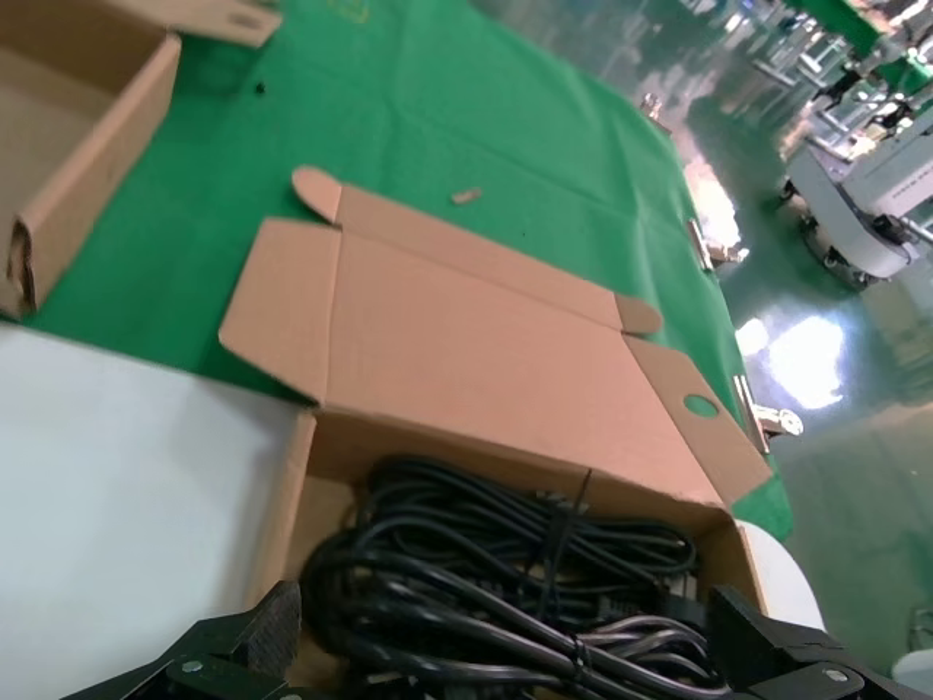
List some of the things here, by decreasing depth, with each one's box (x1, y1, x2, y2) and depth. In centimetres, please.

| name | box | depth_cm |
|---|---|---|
| metal clamp | [640, 92, 672, 136] | 78.5 |
| green tablecloth | [28, 0, 743, 414] | 51.8 |
| metal clamp | [733, 375, 803, 455] | 49.4 |
| open cardboard box | [0, 0, 181, 316] | 34.0 |
| open cardboard box | [220, 169, 770, 605] | 31.3 |
| black cable bundle | [302, 458, 727, 700] | 23.1 |

